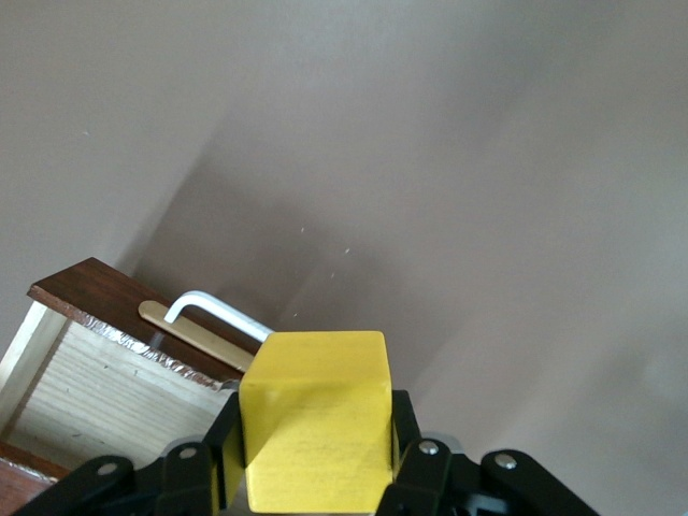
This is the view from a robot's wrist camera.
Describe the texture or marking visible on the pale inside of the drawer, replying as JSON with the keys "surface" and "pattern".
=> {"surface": "pale inside of the drawer", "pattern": "wood grain"}
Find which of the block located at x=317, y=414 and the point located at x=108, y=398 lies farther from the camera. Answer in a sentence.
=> Between the block located at x=317, y=414 and the point located at x=108, y=398, the greater distance from the camera belongs to the point located at x=108, y=398.
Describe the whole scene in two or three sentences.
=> A black gripper at the bottom of the view has a yellow block between its fingers. To the left is an open wooden drawer with a dark front, a pale interior and a silvery curved handle. The rest of the view is a plain greyish surface with soft shadows and a few tiny white specks.
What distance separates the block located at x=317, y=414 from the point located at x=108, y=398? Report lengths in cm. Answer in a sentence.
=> The vector from the block located at x=317, y=414 to the point located at x=108, y=398 has a length of 30.8 cm.
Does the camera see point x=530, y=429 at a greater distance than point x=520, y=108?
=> yes
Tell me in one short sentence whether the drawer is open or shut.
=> The drawer is open.
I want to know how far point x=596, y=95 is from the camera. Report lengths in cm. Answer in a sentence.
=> In this image, the depth of point x=596, y=95 is roughly 43.5 cm.
